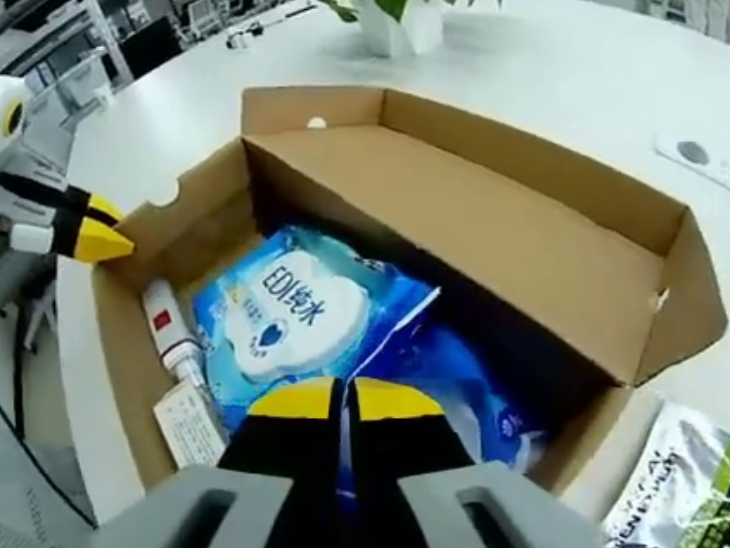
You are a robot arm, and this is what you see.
**Question:** What's nearer the camera in this picture, the surface at x=204, y=12 or the surface at x=215, y=253?
A) the surface at x=204, y=12
B) the surface at x=215, y=253
**Answer:** B) the surface at x=215, y=253

**Question:** For this image, determine the depth of the surface at x=656, y=170.
A) 24.7 cm
B) 14.4 cm
**Answer:** A) 24.7 cm

**Question:** Ranking the surface at x=87, y=239 and the surface at x=161, y=244 by distance from the camera, which comes out farther?
A) the surface at x=87, y=239
B) the surface at x=161, y=244
**Answer:** B) the surface at x=161, y=244

**Question:** Estimate depth: the surface at x=371, y=9.
A) 236.8 cm
B) 44.0 cm
C) 135.1 cm
D) 77.1 cm
**Answer:** B) 44.0 cm

**Question:** Range to the surface at x=256, y=38?
A) 42.7 cm
B) 87.8 cm
C) 180.5 cm
D) 20.8 cm
**Answer:** B) 87.8 cm

